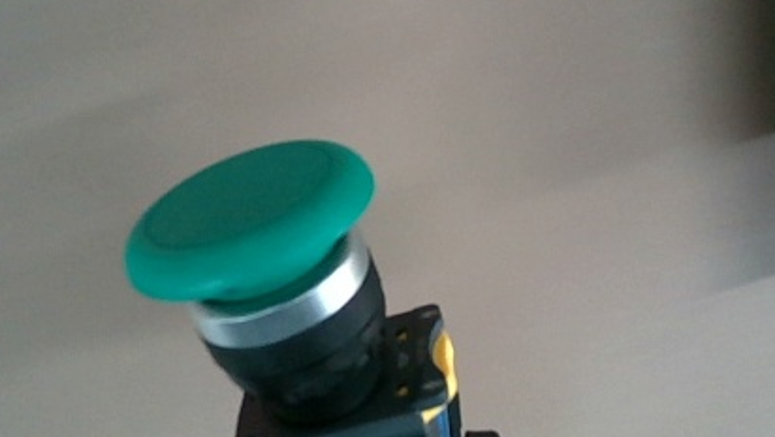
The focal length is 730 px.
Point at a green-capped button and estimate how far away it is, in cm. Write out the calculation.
Pixel: (245, 226)
Edges: (132, 283), (368, 165)
Size in pixels = √((368 − 132)² + (283 − 165)²) = 264 px
True size ≈ 3.7 cm
Distance from the camera = focal length × true size ÷ size in pixels = 730 × 3.7 ÷ 264 = 10.2 cm
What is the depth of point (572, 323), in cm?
30.3
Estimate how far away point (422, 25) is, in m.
0.227
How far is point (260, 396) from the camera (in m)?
0.111
